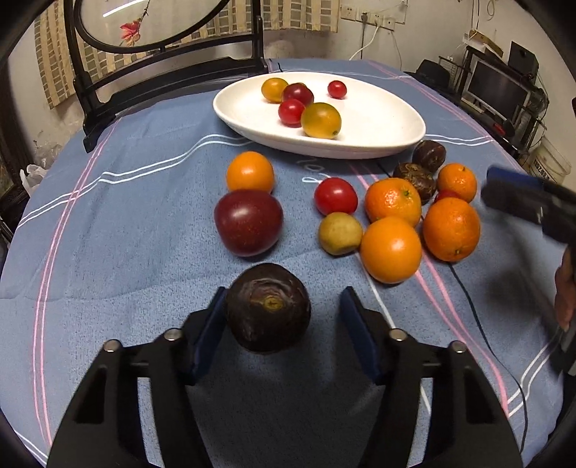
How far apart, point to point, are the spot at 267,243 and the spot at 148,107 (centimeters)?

About 40.1 cm.

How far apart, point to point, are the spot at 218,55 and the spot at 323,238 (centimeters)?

About 109.1 cm.

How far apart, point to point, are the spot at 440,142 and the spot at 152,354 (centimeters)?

About 37.3 cm.

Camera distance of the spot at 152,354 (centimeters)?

I'd say 5.9 cm.

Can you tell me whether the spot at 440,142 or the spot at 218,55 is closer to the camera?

The spot at 440,142 is closer.

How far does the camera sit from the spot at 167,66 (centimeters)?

69.2 cm.

